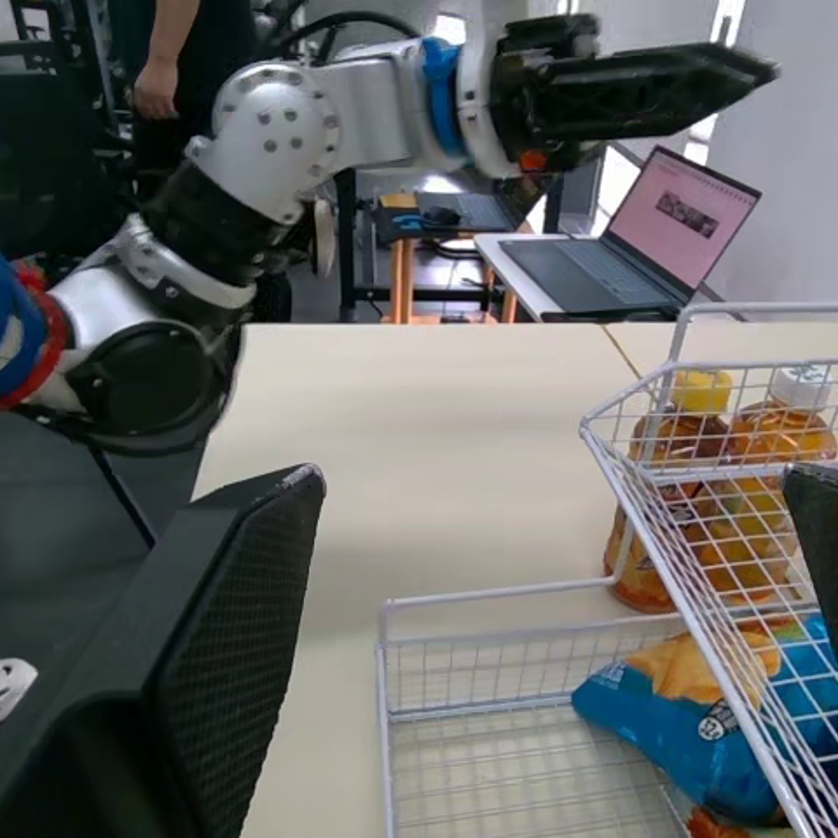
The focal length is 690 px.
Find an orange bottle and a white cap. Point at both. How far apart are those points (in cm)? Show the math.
Orange bottle: pixel (690, 393), depth ≈ 36.2 cm
White cap: pixel (803, 384), depth ≈ 36.6 cm
Gap across the image ≈ 6.3 cm
Depth gap = 36.6 - 36.2 = 0.4 cm
Total distance = √(gap across the image² + depth gap²) = √(6.3² + 0.4²) = 6.3 cm
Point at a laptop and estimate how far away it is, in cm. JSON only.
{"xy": [683, 210], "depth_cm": 124.0}
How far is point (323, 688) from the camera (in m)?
0.360
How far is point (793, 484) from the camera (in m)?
0.102
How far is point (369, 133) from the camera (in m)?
0.326
